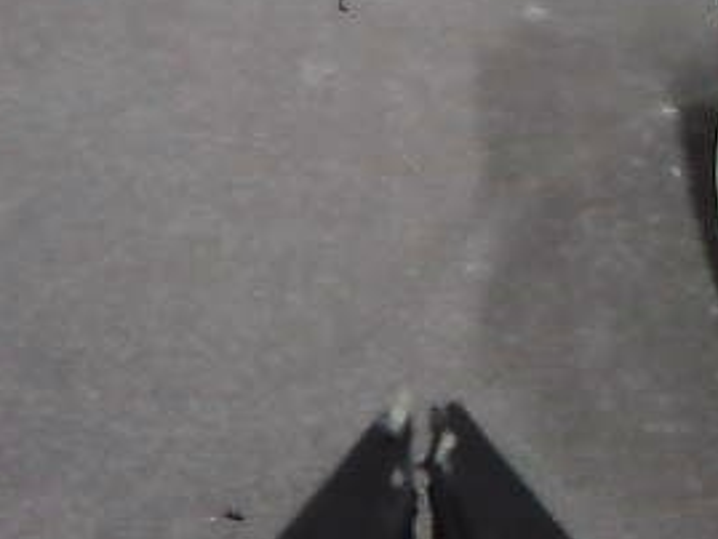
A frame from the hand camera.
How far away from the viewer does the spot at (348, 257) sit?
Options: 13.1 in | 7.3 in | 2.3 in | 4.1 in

13.1 in

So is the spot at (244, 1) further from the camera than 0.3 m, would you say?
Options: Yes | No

Yes

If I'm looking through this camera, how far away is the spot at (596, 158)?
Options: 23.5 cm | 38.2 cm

38.2 cm

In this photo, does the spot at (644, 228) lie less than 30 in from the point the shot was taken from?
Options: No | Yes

Yes

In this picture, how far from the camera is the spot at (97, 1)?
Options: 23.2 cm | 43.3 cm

43.3 cm

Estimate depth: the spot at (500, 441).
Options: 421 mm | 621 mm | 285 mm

285 mm

